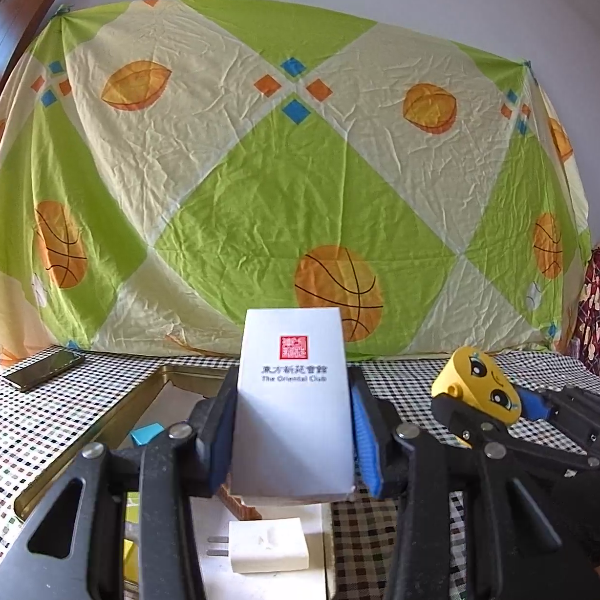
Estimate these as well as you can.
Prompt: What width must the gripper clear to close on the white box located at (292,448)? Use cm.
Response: 3.9 centimeters.

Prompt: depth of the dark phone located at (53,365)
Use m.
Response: 0.371 meters.

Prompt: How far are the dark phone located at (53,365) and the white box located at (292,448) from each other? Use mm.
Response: 495 millimeters.

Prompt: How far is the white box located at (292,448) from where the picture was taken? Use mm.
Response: 87 millimeters.

